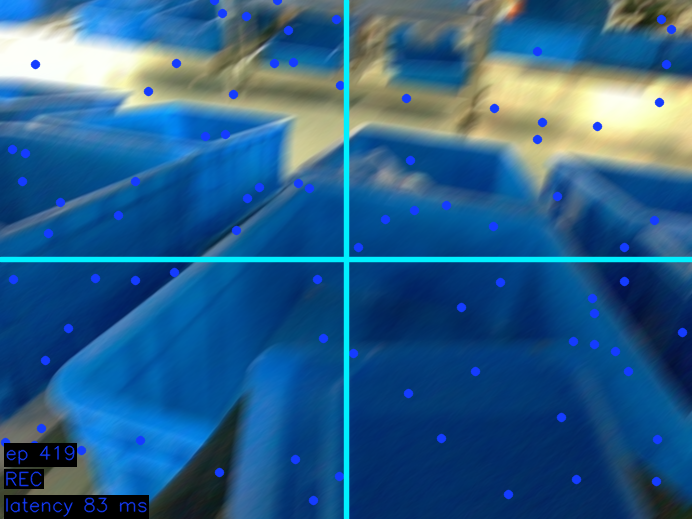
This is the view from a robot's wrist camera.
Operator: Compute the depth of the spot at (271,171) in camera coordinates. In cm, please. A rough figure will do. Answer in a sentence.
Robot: Measured from the camera, the spot at (271,171) is 97 centimetres away.
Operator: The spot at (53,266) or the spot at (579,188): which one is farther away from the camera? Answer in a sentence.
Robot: Measured from the camera, the farther of the spot at (53,266) and the spot at (579,188) is the spot at (579,188).
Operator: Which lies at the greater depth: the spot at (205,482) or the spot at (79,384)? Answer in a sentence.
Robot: Of the spot at (205,482) and the spot at (79,384), the camera is farther from the spot at (79,384).
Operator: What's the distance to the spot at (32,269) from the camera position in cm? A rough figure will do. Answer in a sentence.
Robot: In this image, the depth of the spot at (32,269) is roughly 37 centimetres.
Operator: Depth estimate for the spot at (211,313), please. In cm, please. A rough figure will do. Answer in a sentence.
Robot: The distance from the camera to the spot at (211,313) is 34 centimetres.
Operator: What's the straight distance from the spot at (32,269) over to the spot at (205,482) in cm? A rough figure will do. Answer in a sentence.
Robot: The real-world distance between the spot at (32,269) and the spot at (205,482) is approximately 39 centimetres.
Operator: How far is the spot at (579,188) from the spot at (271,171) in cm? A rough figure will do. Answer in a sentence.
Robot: The real-world distance between the spot at (579,188) and the spot at (271,171) is approximately 61 centimetres.
